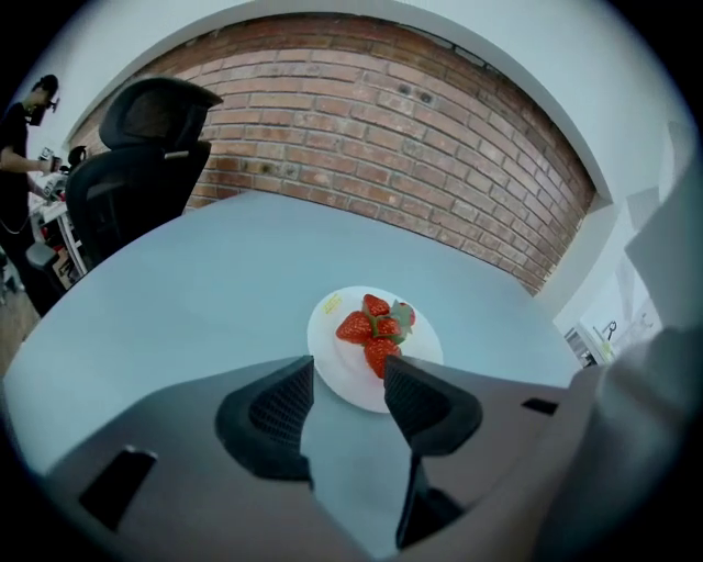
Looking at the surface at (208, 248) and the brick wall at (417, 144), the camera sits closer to the surface at (208, 248).
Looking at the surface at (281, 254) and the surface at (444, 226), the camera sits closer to the surface at (281, 254).
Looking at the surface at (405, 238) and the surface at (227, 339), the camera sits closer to the surface at (227, 339).
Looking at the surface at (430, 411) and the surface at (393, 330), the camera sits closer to the surface at (430, 411).
